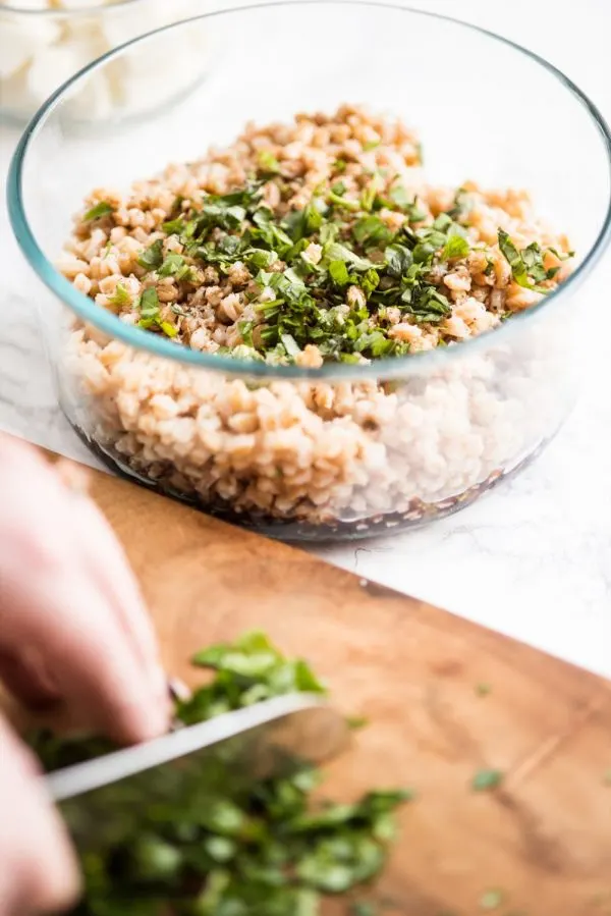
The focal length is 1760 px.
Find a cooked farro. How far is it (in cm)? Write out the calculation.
Location: (310, 301)
Edge pixels: (73, 329), (550, 358)
Apparent size = sqrt((550 - 73)**2 + (358 - 329)**2) = 478 px
Actual size ~ 16.5 cm
Depth = focal length * actual size / apparent size = 1760 * 16.5 / 478 = 60.8 cm
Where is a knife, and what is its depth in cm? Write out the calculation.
Location: (193, 767)
Edge pixels: (62, 813), (340, 715)
Apparent size = sqrt((340 - 62)**2 + (813 - 715)**2) = 295 px
Actual size ~ 8.2 cm
Depth = focal length * actual size / apparent size = 1760 * 8.2 / 295 = 48.9 cm
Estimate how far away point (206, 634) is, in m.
0.539
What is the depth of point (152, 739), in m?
0.501
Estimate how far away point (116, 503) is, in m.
0.577
